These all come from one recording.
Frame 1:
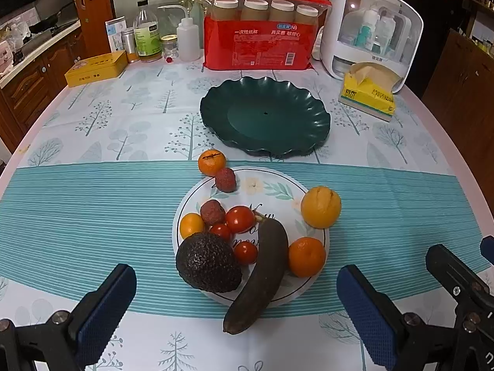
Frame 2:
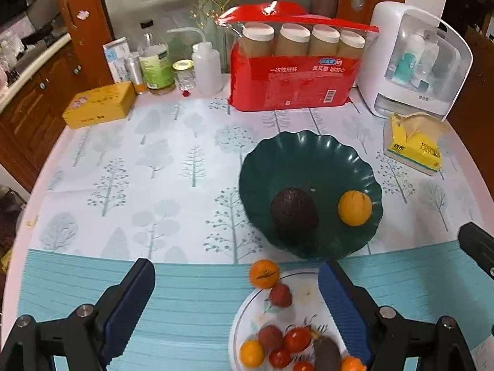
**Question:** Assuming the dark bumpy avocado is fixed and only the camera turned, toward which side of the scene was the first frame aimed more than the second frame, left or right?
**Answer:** right

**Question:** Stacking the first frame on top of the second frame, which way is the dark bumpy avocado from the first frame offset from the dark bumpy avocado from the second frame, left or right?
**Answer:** left

